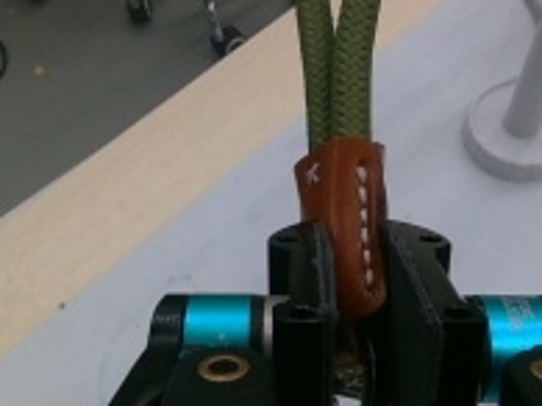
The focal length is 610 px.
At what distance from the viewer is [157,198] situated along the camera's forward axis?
0.370m

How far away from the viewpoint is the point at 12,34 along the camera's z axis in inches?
53.96

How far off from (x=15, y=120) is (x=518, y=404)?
131.1cm

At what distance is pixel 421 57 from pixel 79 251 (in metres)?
0.237

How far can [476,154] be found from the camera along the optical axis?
32.7 centimetres

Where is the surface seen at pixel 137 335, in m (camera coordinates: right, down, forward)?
(-0.068, 0.068, 0.307)

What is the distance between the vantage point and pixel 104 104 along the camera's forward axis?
1235 mm

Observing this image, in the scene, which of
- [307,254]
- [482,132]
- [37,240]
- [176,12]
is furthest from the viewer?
[176,12]

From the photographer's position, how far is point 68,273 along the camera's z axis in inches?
13.88

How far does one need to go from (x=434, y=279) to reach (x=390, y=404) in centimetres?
2.5

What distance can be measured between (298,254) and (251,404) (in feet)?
0.121

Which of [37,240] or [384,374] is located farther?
[37,240]

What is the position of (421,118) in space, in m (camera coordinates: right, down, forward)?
(0.087, -0.049, 0.350)

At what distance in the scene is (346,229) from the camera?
107mm

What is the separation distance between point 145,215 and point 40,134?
0.946m

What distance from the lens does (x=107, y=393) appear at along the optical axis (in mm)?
294

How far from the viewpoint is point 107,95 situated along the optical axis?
124.5 centimetres

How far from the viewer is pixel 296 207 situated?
0.332 m

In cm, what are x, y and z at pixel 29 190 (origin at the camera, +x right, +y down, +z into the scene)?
(-45.3, -2.1, 115.7)

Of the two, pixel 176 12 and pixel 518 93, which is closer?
pixel 518 93

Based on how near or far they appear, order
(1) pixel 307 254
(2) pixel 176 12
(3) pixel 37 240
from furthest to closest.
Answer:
(2) pixel 176 12
(3) pixel 37 240
(1) pixel 307 254

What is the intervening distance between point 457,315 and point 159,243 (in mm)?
268

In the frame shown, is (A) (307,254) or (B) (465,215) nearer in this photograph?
(A) (307,254)
